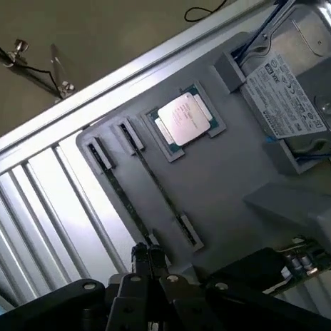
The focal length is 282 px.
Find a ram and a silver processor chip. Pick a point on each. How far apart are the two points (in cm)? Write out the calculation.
Ram: at (160, 188), depth ≈ 28.5 cm
Silver processor chip: at (185, 120), depth ≈ 26.8 cm
Difference in the image plane ≈ 7.0 cm
Depth difference = 28.5 - 26.8 = 1.7 cm
Straight-line distance = √(difference in the image plane² + depth difference²) = √(7.0² + 1.7²) = 7.2 cm
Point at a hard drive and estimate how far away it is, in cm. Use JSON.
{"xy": [286, 92], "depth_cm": 19.8}
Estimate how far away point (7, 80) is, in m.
1.152
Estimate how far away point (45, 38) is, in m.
1.149
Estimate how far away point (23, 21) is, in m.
1.156
